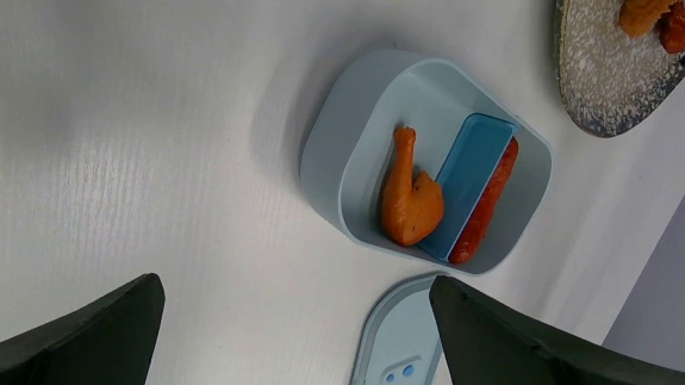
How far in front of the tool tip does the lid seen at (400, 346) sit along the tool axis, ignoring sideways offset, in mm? About 90 millimetres along the axis.
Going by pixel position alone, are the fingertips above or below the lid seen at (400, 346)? The fingertips appear above the lid seen at (400, 346) in the picture.
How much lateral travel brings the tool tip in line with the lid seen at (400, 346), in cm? About 8.0 centimetres right.
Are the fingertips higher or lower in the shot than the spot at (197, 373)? In the shot, the fingertips appear higher than the spot at (197, 373).
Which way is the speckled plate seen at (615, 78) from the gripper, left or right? My answer: right.
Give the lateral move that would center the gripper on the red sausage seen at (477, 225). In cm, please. Maybe 11.7 centimetres right.
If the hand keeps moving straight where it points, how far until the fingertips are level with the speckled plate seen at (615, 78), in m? It's 0.258 metres.
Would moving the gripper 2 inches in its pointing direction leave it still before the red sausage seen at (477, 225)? yep
